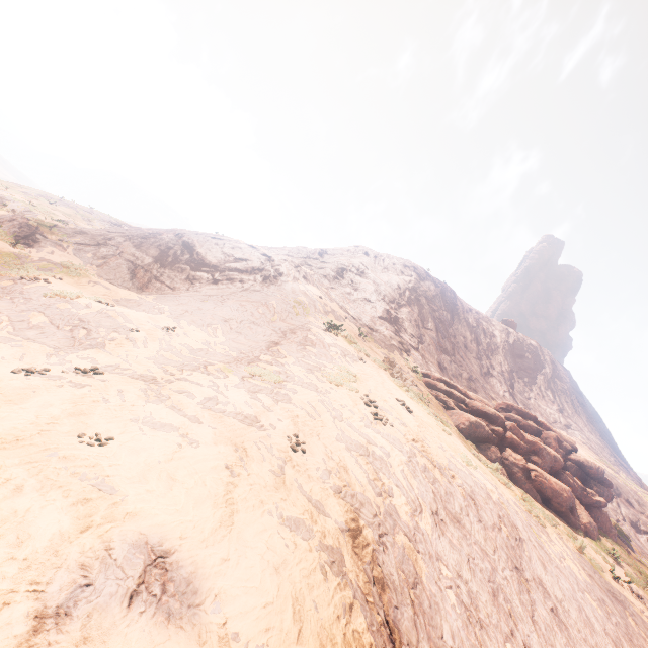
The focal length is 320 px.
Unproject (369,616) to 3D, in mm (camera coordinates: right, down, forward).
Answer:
(627, 4068, 4512)

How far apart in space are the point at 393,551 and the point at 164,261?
71.0 ft

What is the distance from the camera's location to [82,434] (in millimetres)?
5004

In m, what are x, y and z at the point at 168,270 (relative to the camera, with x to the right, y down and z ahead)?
(-10.24, -3.50, 21.34)

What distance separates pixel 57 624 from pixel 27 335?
352 inches

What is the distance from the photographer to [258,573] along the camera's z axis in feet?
13.1

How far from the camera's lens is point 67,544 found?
340 centimetres

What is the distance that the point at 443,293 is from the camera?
46.9m

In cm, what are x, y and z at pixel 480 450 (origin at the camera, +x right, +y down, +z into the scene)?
(827, 666, 1712)

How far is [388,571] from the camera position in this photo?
212 inches

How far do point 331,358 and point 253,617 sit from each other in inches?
406

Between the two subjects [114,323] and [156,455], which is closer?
[156,455]

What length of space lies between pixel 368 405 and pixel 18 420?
328 inches

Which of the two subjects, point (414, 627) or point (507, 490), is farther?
point (507, 490)

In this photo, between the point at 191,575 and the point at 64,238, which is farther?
the point at 64,238

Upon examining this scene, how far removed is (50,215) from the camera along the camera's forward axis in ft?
96.8

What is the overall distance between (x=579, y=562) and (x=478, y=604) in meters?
8.47

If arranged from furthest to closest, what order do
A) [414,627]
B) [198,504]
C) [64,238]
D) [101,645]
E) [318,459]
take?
[64,238] > [318,459] > [414,627] > [198,504] > [101,645]

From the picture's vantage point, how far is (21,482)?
3859 millimetres

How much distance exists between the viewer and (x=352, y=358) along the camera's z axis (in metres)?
14.6

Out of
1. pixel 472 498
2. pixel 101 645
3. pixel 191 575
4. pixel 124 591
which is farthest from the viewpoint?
pixel 472 498

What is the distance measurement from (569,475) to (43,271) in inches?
1139

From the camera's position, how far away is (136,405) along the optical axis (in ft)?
21.2
